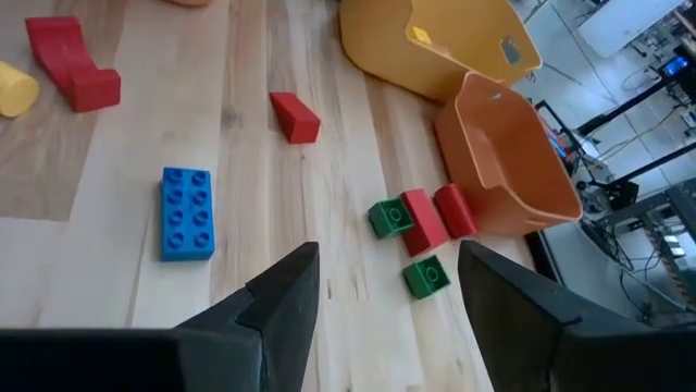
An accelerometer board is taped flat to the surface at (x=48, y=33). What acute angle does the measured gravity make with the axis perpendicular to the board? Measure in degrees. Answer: about 63°
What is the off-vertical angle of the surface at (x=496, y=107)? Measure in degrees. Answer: about 7°
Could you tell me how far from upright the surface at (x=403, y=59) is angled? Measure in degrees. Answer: about 10°
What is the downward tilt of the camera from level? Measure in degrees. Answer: about 47°
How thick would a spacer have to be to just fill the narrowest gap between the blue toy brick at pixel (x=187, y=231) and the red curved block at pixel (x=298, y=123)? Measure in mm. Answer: about 101mm
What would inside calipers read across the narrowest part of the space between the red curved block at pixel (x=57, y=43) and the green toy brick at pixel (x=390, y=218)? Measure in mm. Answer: about 225mm
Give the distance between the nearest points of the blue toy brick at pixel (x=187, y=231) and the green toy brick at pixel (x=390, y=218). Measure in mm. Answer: about 149mm
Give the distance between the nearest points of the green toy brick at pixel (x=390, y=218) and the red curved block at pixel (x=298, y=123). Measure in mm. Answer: about 90mm
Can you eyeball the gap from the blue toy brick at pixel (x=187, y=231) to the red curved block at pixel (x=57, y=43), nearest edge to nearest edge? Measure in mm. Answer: about 70mm
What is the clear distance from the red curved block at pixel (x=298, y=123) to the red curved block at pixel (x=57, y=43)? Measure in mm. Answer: about 133mm
